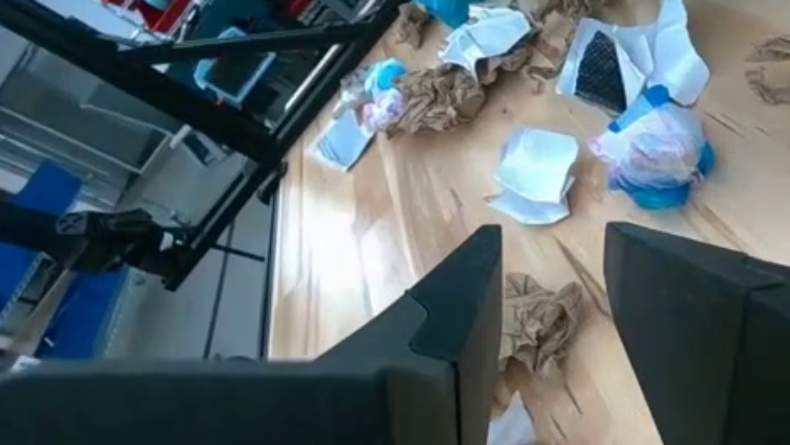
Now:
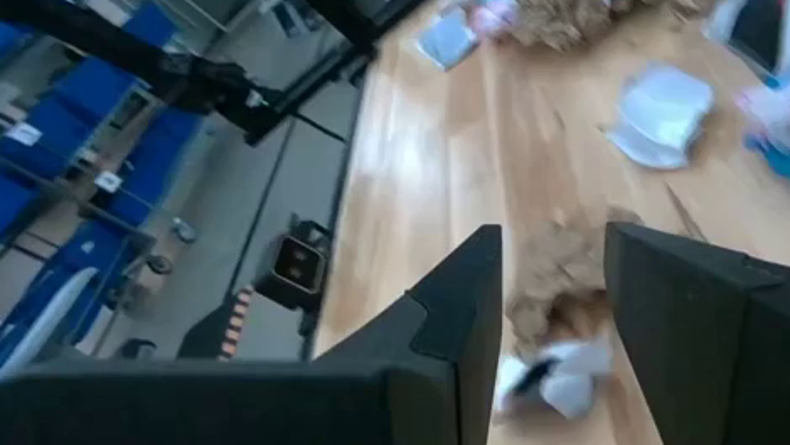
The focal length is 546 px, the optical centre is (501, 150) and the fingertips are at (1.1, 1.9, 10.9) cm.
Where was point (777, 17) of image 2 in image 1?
[615, 64]
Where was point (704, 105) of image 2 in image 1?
[574, 155]
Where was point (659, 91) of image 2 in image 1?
[532, 153]
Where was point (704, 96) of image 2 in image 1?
[573, 147]
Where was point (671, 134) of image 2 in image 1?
[549, 189]
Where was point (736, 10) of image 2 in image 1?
[578, 65]
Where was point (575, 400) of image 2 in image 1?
out of view
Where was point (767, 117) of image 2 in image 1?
[616, 157]
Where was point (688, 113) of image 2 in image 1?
[562, 166]
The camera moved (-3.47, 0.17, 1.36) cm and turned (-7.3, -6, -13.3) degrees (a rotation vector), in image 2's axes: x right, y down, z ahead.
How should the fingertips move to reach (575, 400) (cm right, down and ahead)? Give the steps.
Match in image 1: out of view, so can't triangulate
Estimated depth ≈ 23.9 cm
Right of the camera = (x − centre x) × depth / focal length = (575 − 501) × 23.9 / 546 = 3.2 cm
Down from the camera = (y − centre y) × depth / focal length = (400 − 150) × 23.9 / 546 = 10.9 cm
Offset = (right, down, depth) − fingertips = (3.2, 10.9, 23.9) − (1.1, 1.9, 10.9) = (2.1, 9.0, 13.0) cm
Would closing now pinch that exact spot? no
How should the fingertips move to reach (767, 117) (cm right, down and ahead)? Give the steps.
Match in image 1: (616, 157)
Lens distortion: small
Corrected for the turn = (616, 157) rotated by (7.3, 6, 13.3) degrees = (681, 121)
Disparity in x = 681 − 767 = -86 px
Pixels from centre = 681 − 501 = 180 px
Depth = (focal length × move right − pixels from centre × move ahead) / disparity = (546 × (-3.47) − 180 × 1.36) / (-86) = (-1894.62 − 244.8) / (-86) = -2139.42 / (-86) = 24.9 cm
Right of the camera = (x − centre x) × depth / focal length = (767 − 501) × 24.9 / 546 = 12.1 cm
Down from the camera = (y − centre y) × depth / focal length = (117 − 150) × 24.9 / 546 = -1.5 cm
Offset = (right, down, depth) − fingertips = (12.1, -1.5, 24.9) − (1.1, 1.9, 10.9) = (11.0, -3.4, 14.0) cm
Would closing now pinch that exact spot? no
